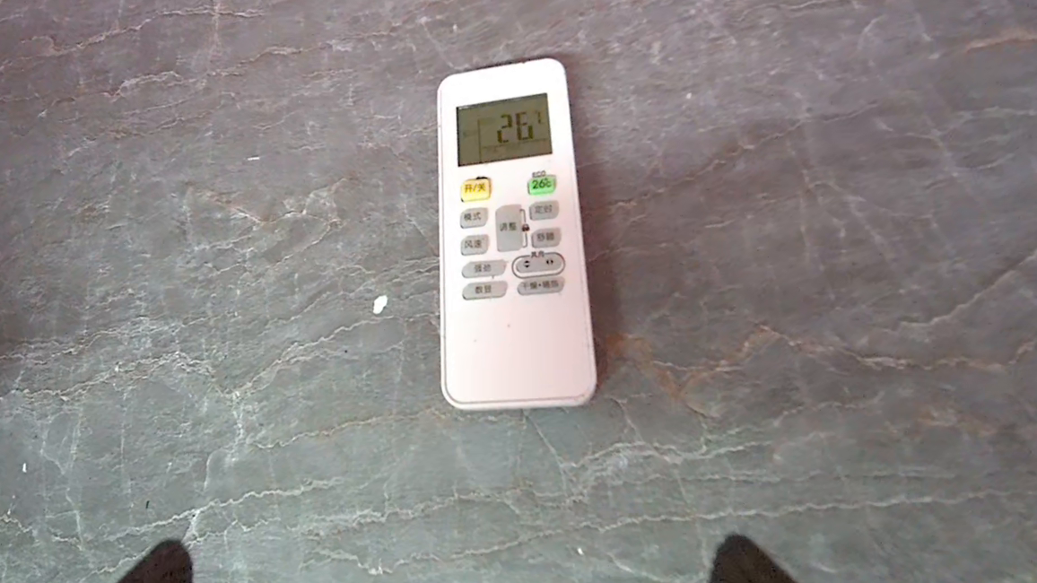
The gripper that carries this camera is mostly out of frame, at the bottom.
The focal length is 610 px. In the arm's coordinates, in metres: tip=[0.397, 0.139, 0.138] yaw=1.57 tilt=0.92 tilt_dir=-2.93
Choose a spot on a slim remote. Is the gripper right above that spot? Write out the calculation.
Slim remote: pixel (513, 241)
Spot straight below the gripper: (537, 548)
Offset right in the image ≈ 0.001 m
Offset up in the image ≈ 0.097 m
Image right, in the arm's axes = (cos(yaw), sin(yaw)) = (cos(1.57), sin(1.57)) = (0.001, 1.000)
Image up, in the arm's axes = (-sin(yaw), cos(yaw)) = (-1.000, 0.001)
Move = offset right * image right + offset up * image up = 0.001 * (0.001, 1.000) + 0.097 * (-1.000, 0.001) = (-0.097, 0.001) m
Target = tip + move = (0.397, 0.139) + (-0.097, 0.001) = (0.300, 0.140) m
Length of the move = sqrt((-0.097)^2 + 0.001^2) = 0.097 m
Lined up (within 0.02 m)? 0.097 >= 0.02, so no
